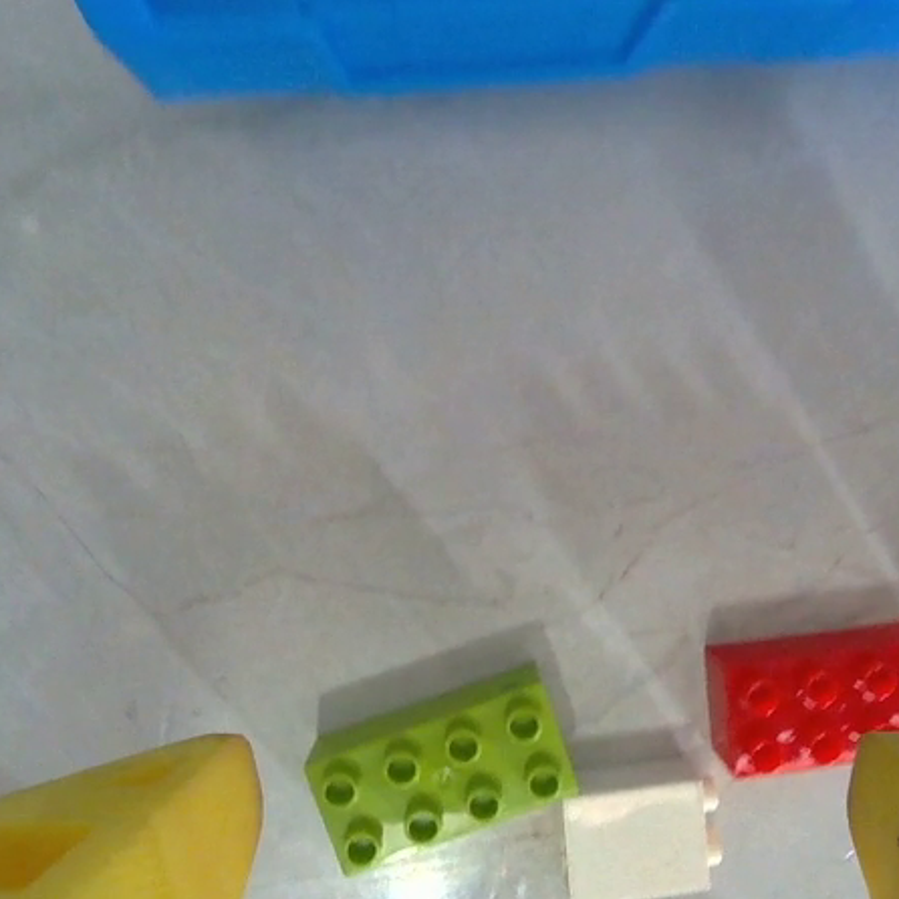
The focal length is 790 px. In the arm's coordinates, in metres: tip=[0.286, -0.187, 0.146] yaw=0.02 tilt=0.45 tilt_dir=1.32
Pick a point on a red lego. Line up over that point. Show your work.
Red lego: pixel (793, 698)
Spot straight below the gripper: (490, 598)
Error right in the image ~ 0.078 m
Error up in the image ~ -0.025 m
Image right, in the arm's axes = (cos(yaw), sin(yaw)) = (cos(0.02), sin(0.02)) = (1.000, 0.020)
Image up, in the arm's axes = (-sin(yaw), cos(yaw)) = (-0.020, 1.000)
Move = error right * image right + error up * image up = 0.078 * (1.000, 0.020) + (-0.025) * (-0.020, 1.000) = (0.079, -0.023) m
New position = tip + move = (0.286, -0.187) + (0.079, -0.023) = (0.365, -0.210) m
Length of the move = sqrt(0.079**2 + (-0.023)**2) = 0.082 m
Lined up before moving (within 0.02 m)? 0.082 >= 0.02, so no
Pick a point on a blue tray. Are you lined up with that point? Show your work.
Blue tray: pixel (192, 43)
Spot straight below the gripper: (490, 598)
Error right in the image ~ -0.061 m
Error up in the image ~ 0.120 m
Image right, in the arm's axes = (cos(yaw), sin(yaw)) = (cos(0.02), sin(0.02)) = (1.000, 0.020)
Image up, in the arm's axes = (-sin(yaw), cos(yaw)) = (-0.020, 1.000)
Move = error right * image right + error up * image up = -0.061 * (1.000, 0.020) + 0.120 * (-0.020, 1.000) = (-0.063, 0.119) m
New position = tip + move = (0.286, -0.187) + (-0.063, 0.119) = (0.223, -0.068) m
Length of the move = sqrt((-0.063)**2 + 0.119**2) = 0.135 m
Lined up (within 0.02 m)? 0.135 >= 0.02, so no
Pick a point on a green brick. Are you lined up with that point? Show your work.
Green brick: pixel (448, 766)
Spot straight below the gripper: (490, 598)
Error right in the image ~ -0.012 m
Error up in the image ~ -0.039 m
Image right, in the arm's axes = (cos(yaw), sin(yaw)) = (cos(0.02), sin(0.02)) = (1.000, 0.020)
Image up, in the arm's axes = (-sin(yaw), cos(yaw)) = (-0.020, 1.000)
Move = error right * image right + error up * image up = -0.012 * (1.000, 0.020) + (-0.039) * (-0.020, 1.000) = (-0.011, -0.039) m
New position = tip + move = (0.286, -0.187) + (-0.011, -0.039) = (0.275, -0.226) m
Length of the move = sqrt((-0.011)**2 + (-0.039)**2) = 0.041 m
Lined up (within 0.02 m)? 0.041 >= 0.02, so no
